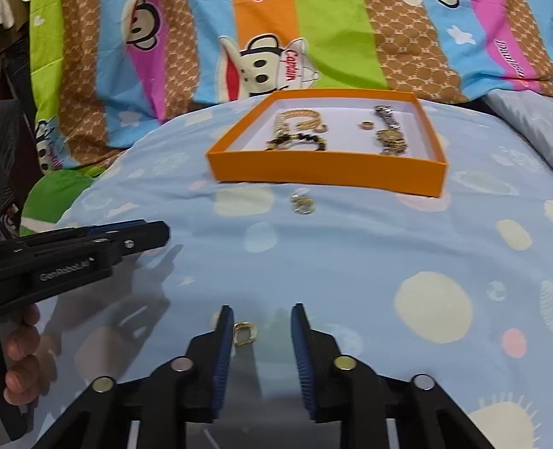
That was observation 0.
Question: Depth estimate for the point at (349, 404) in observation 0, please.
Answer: Its depth is about 6.1 cm.

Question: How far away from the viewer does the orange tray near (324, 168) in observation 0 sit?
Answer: That's 20.6 cm.

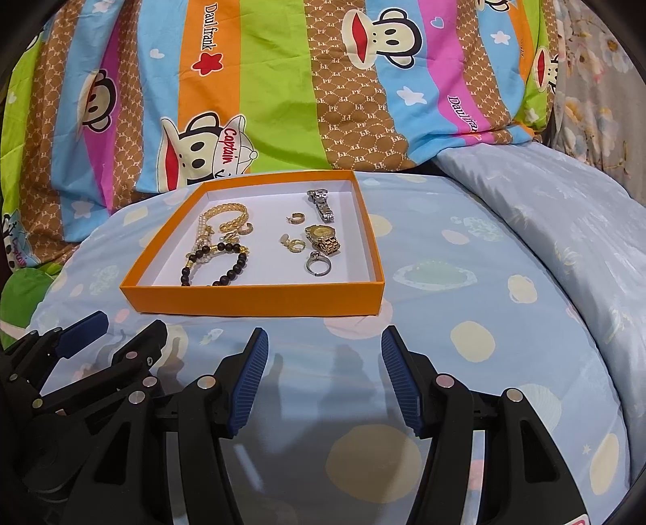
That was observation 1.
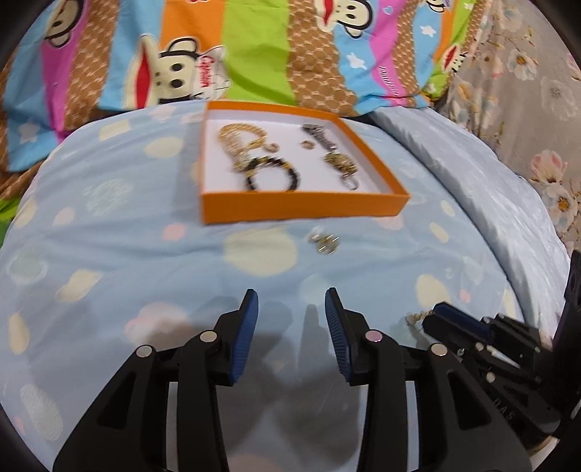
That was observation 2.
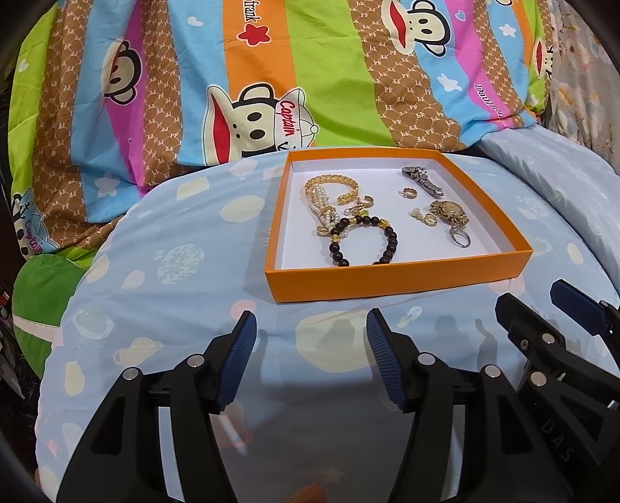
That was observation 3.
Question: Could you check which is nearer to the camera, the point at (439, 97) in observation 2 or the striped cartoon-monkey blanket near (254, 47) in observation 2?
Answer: Should be the striped cartoon-monkey blanket near (254, 47) in observation 2.

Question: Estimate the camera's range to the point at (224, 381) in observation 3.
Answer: Estimated at 7.0 cm.

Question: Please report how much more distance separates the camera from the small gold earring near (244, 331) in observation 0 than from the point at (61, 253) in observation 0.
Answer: Around 4.8 cm, I think.

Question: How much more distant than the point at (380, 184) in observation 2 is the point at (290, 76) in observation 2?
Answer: 14.3 cm farther.

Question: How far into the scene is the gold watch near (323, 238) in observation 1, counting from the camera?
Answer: Around 21.6 cm.

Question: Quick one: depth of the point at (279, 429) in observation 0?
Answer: The camera is 9.4 cm from the point at (279, 429) in observation 0.

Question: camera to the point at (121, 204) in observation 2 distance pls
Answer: I'd say 15.5 cm.

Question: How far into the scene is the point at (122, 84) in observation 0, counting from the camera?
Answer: It's roughly 51.7 cm from the lens.

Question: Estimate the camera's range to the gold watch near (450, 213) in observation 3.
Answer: Somewhere near 19.8 cm.

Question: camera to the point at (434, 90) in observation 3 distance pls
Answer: I'd say 37.8 cm.

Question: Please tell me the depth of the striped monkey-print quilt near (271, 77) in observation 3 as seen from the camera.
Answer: Roughly 35.7 cm from the viewpoint.

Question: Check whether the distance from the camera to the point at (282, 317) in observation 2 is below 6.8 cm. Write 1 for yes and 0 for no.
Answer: 0

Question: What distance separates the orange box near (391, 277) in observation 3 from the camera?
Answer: That's 13.9 cm.

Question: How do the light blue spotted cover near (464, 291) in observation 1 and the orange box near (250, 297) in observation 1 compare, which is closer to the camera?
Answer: The orange box is the nearer one.

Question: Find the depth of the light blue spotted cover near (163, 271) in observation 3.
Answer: Around 18.9 cm.

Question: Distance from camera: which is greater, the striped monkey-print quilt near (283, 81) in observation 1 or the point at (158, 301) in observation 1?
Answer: The farther one is the striped monkey-print quilt near (283, 81) in observation 1.

